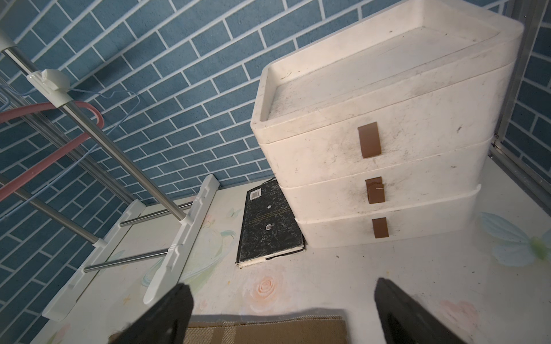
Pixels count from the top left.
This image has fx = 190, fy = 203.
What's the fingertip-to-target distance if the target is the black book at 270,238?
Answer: Around 13.0 in
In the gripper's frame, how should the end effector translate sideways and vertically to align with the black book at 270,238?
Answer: Left by 0.7 in, down by 8.2 in
